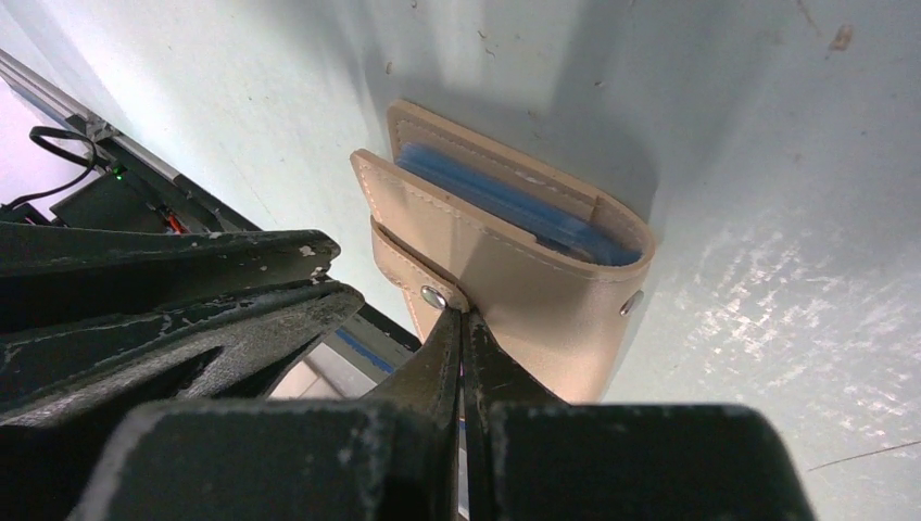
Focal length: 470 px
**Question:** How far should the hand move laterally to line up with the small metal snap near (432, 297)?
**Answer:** 0.009 m left to line up with the small metal snap near (432, 297).

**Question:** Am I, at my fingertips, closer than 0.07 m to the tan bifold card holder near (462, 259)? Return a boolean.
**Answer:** true

